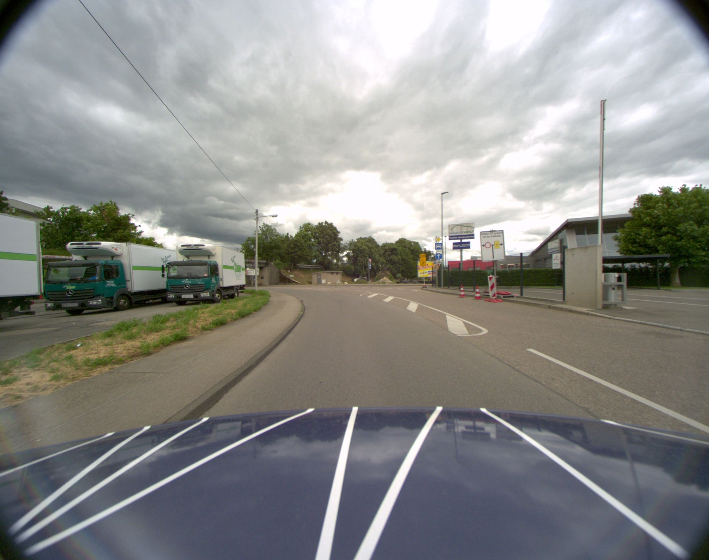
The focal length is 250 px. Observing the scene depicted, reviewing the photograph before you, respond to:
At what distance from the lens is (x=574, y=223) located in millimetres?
36608

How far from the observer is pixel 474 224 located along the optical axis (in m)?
40.3

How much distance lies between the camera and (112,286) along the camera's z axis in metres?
11.9

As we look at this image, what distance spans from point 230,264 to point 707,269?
129ft

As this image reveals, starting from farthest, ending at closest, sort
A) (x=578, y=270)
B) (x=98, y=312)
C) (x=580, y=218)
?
1. (x=580, y=218)
2. (x=98, y=312)
3. (x=578, y=270)

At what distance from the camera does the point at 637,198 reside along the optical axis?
74.2 ft

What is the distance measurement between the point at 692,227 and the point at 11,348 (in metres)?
36.8

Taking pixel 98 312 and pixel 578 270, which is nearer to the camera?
pixel 578 270

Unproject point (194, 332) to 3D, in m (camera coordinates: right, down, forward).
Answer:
(-4.47, 1.39, 6.90)

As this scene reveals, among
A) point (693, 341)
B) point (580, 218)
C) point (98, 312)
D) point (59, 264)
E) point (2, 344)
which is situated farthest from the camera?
point (580, 218)

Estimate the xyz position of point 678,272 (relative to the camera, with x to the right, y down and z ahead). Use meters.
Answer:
(28.62, -0.91, 22.10)

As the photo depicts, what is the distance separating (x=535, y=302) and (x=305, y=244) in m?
53.9

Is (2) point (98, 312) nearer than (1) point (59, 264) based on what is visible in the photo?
No

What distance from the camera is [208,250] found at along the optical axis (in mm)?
14649

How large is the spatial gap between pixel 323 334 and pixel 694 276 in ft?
111

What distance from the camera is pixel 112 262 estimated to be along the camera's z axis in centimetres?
1278

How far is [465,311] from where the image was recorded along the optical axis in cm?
1062

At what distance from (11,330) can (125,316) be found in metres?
2.97

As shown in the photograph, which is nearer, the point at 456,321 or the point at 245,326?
the point at 245,326

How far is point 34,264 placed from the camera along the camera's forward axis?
8410 millimetres

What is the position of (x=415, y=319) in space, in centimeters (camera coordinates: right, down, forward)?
(230, 142, 957)

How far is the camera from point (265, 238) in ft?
226

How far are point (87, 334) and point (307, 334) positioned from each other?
6.64 meters
